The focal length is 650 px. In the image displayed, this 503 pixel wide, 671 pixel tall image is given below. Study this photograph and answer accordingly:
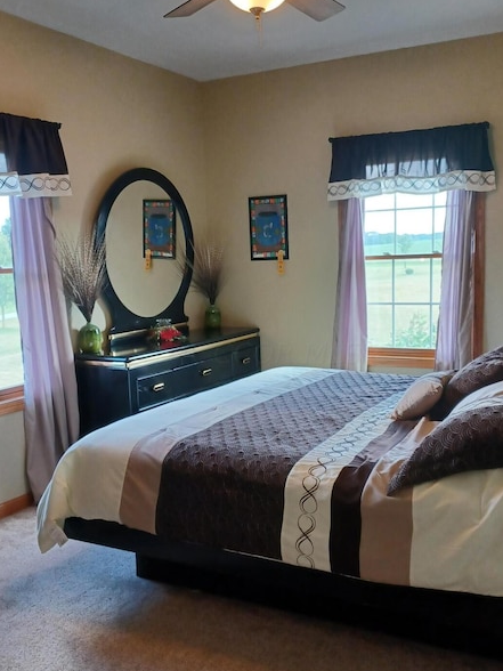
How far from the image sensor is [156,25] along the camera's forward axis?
4.02 metres

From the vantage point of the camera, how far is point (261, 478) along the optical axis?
2.34 metres

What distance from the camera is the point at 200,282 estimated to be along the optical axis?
531 cm

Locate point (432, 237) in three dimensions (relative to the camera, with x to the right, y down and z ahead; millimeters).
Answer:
(1316, -705, 4634)

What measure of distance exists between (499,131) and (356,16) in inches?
47.3

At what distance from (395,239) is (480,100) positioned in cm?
108

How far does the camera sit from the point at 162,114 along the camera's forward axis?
4933mm

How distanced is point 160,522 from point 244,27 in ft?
10.1

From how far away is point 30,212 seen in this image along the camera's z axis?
3.85 m

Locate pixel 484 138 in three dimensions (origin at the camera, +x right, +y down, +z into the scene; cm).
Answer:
(153, -129, 421)

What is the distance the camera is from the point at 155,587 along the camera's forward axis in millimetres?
2879

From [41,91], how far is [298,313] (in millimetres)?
2365

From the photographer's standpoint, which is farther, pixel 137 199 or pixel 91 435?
pixel 137 199

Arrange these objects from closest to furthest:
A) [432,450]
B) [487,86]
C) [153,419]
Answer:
[432,450] < [153,419] < [487,86]

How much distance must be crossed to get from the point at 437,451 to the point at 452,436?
0.07 metres

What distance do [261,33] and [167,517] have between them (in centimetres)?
316

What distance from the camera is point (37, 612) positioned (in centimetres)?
274

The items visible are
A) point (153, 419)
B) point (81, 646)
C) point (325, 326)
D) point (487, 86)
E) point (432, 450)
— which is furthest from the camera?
point (325, 326)

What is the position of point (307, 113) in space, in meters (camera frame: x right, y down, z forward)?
(0.43, -1.67, 4.91)

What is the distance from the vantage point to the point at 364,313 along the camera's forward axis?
4.78 meters

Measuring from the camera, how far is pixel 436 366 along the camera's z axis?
4.48m

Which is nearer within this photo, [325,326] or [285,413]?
[285,413]
